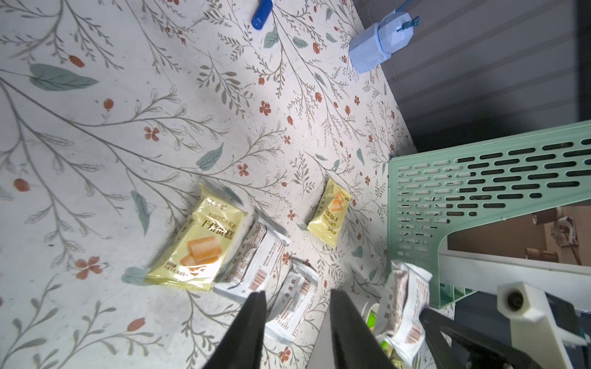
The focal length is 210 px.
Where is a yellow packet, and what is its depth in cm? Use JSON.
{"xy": [187, 265], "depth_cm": 17.1}
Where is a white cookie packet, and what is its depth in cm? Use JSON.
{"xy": [399, 329], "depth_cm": 18.7}
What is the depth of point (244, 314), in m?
0.077
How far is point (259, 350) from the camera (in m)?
0.083
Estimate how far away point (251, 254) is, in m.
0.210
